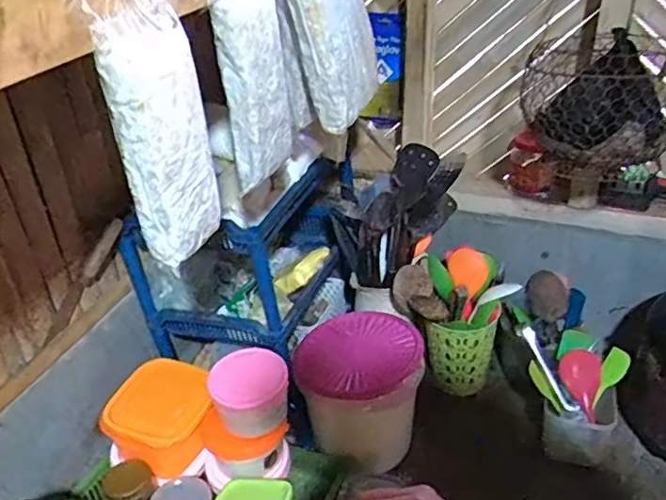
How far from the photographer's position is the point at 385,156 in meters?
1.233

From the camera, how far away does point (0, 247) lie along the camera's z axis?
0.789m

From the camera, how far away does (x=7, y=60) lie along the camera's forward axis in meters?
0.391

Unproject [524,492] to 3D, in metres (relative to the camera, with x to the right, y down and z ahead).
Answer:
(0.325, 0.411, 1.004)

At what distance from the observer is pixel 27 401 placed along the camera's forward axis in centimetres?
85.8

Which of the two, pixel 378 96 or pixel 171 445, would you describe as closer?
pixel 171 445

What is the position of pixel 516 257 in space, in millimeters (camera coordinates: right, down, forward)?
(364, 15, 1169)

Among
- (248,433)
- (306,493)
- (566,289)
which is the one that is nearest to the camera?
(248,433)

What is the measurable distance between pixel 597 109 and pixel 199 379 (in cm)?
70.8

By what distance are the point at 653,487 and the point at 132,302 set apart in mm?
914

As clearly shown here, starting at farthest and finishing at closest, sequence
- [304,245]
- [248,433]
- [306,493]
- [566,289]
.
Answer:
[304,245] → [566,289] → [306,493] → [248,433]

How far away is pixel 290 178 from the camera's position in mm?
981

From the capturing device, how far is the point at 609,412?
3.463 feet

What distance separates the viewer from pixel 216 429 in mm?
914

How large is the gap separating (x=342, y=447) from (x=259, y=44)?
642mm

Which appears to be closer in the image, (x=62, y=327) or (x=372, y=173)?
(x=62, y=327)

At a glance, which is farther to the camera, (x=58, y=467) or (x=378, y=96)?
(x=378, y=96)

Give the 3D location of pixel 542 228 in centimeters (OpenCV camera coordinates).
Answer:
(40.0, -4.1, 112.7)

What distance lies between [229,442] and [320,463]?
0.183m

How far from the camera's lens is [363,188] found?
4.065ft

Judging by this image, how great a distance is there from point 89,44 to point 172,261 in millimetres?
197

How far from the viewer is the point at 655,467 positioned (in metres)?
1.012

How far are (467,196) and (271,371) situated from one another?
52.2 cm
